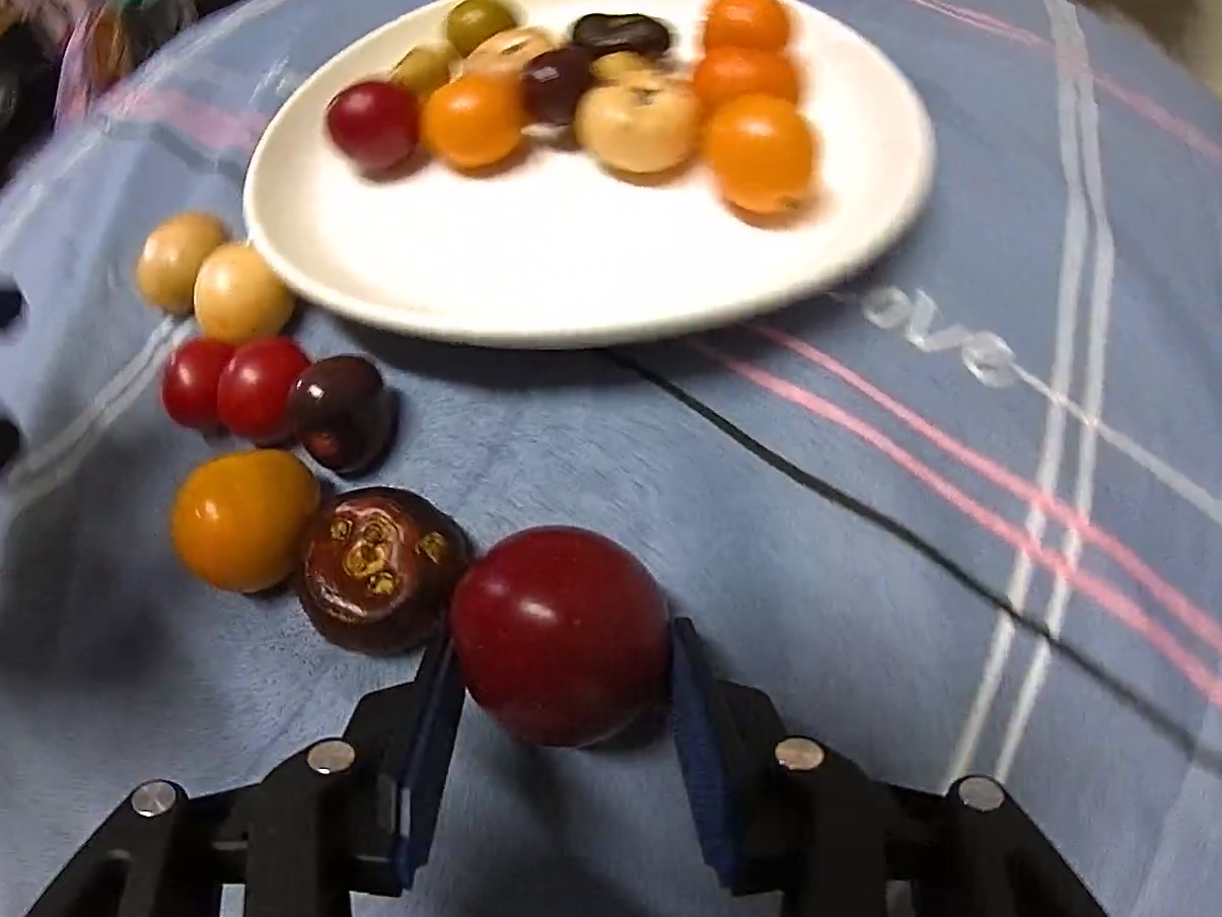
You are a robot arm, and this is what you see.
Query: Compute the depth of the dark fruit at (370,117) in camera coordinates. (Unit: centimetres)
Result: I'd say 19.2 centimetres.
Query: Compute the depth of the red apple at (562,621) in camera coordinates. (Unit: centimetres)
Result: I'd say 9.7 centimetres.
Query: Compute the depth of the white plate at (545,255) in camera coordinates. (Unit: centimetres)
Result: I'd say 18.9 centimetres.
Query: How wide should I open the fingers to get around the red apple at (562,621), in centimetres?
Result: Somewhere near 3.8 centimetres.
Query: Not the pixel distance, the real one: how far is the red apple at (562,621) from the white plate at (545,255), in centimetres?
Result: Roughly 13.2 centimetres in a straight line.
